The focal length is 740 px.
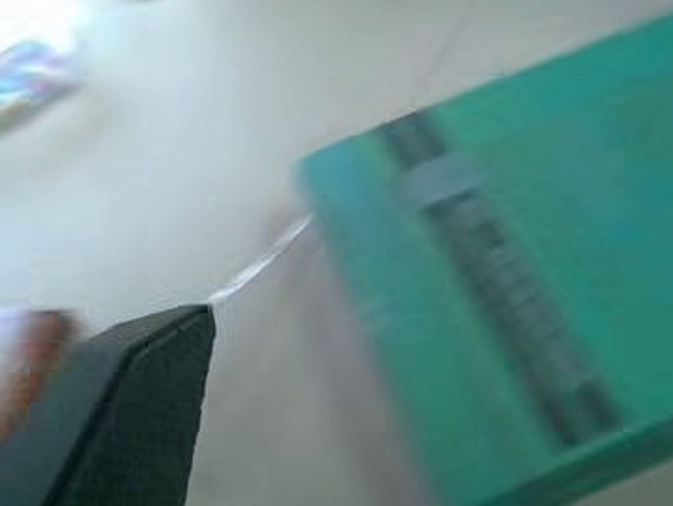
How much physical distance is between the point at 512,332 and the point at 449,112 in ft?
0.328

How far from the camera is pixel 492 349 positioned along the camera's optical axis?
0.207 meters

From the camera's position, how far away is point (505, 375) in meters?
0.200

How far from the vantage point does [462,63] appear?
0.331 m

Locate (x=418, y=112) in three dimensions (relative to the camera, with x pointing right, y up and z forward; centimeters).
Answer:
(3.1, 5.3, 27.7)

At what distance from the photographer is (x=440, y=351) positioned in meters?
0.212

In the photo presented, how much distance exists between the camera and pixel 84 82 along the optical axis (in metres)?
0.407

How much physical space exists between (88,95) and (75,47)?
5.4 centimetres

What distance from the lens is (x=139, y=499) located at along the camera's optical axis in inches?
2.90

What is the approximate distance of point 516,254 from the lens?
0.735 ft

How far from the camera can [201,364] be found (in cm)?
9.7

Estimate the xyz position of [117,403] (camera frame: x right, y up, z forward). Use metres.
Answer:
(-0.021, -0.014, 0.070)

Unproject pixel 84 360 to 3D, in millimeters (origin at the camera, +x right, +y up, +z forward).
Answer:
(-26, -11, 77)

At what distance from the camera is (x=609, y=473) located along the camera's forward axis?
0.596 ft
